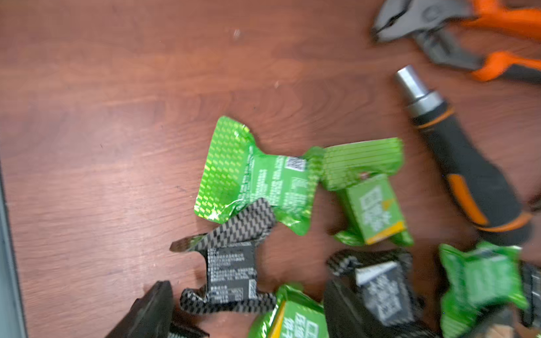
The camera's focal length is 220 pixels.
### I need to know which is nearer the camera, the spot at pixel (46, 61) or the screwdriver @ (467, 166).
The spot at pixel (46, 61) is closer.

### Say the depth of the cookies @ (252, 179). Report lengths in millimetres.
Close to 153 mm.

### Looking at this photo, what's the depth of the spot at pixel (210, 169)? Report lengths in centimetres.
About 15.0 cm.

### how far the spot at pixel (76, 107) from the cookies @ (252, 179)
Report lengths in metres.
Somewhere around 0.128 m.

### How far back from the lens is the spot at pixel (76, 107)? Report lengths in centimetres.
Close to 13.9 cm.

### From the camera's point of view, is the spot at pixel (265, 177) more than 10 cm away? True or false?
true

